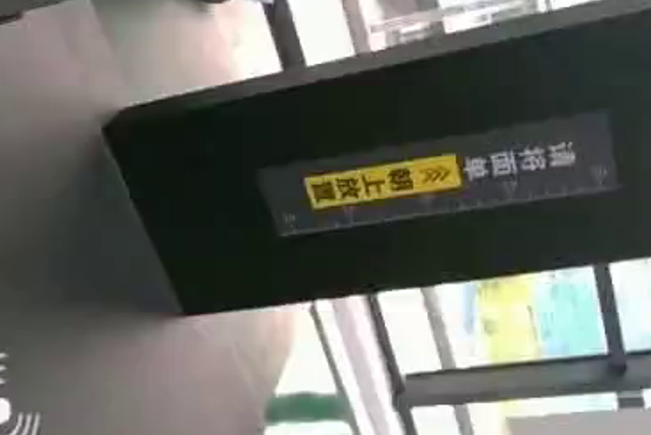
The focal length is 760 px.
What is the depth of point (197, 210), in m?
0.506
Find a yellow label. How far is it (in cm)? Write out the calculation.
Location: (421, 176)
Edge pixels: (307, 193), (460, 170)
Size in pixels = √((460 - 307)² + (193 - 170)²) = 155 px
Actual size ≈ 9.6 cm
Distance from the camera = focal length · actual size / size in pixels = 760 · 9.6 / 155 = 47.1 cm
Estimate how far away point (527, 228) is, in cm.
45.4
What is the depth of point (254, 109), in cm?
46.6
